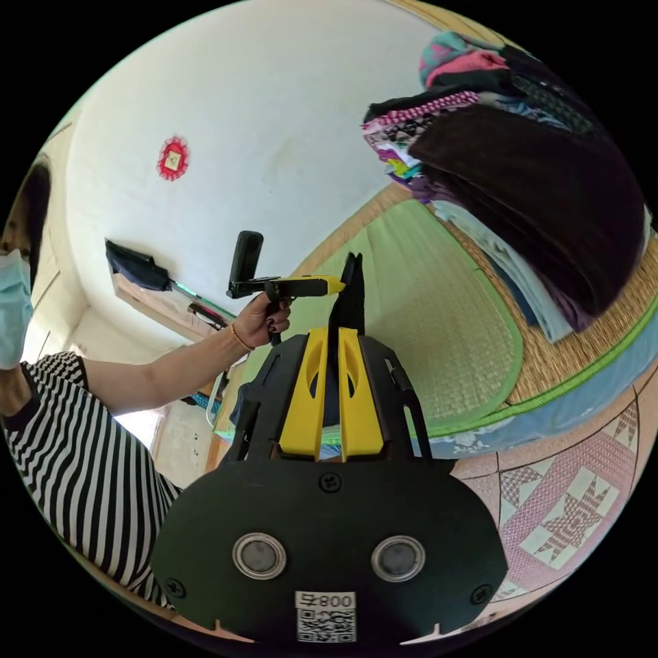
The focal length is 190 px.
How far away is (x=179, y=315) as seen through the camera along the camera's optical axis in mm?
1676

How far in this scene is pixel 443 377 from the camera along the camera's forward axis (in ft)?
0.870

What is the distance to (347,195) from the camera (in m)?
0.830

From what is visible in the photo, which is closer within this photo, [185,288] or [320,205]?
[320,205]

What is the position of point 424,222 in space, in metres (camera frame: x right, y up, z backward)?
(0.276, 0.335, -0.467)

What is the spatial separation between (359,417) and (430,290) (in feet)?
1.229

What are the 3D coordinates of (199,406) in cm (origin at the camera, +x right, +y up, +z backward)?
(-201.1, -106.2, -244.3)

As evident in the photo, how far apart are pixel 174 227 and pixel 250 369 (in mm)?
1066

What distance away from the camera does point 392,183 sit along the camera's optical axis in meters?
0.768

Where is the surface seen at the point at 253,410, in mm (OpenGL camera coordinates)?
(-31, -30, -71)

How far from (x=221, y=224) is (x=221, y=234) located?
71 millimetres

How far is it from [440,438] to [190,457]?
3.336 meters

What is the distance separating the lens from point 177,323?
1848 millimetres

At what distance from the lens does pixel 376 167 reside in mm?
697

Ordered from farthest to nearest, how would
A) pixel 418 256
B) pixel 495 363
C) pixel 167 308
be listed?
pixel 167 308, pixel 418 256, pixel 495 363

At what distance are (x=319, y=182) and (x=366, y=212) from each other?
28.2cm

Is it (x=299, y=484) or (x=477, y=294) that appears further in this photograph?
(x=477, y=294)

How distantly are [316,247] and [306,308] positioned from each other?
0.500 metres

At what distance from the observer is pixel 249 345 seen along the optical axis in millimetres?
327

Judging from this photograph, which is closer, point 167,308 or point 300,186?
point 300,186

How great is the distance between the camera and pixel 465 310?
0.279 metres

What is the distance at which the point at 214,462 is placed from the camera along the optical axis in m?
2.268

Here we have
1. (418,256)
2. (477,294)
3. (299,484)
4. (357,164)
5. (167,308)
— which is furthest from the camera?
(167,308)
